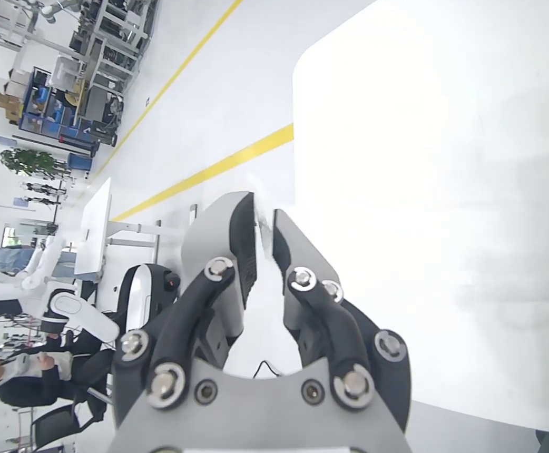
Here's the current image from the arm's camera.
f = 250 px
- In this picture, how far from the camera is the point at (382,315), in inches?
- Around 13.4 in.
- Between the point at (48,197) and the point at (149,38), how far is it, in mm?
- Roughly 3813 mm in a straight line.
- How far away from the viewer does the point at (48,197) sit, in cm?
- It's roughly 483.3 cm from the lens.
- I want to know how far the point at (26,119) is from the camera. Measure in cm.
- Roughly 427.7 cm from the viewpoint.
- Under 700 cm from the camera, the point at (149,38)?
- yes
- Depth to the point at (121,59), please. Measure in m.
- 3.894 m.
